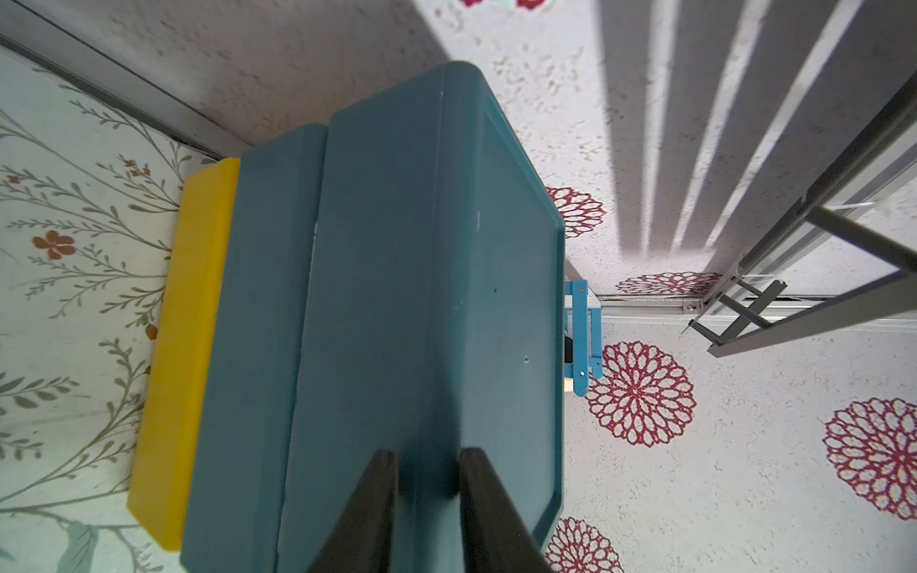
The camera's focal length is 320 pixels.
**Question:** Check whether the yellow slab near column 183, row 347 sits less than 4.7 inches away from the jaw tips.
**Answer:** no

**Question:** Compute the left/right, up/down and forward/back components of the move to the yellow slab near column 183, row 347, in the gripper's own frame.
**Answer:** left 5.4 inches, down 0.8 inches, forward 3.1 inches

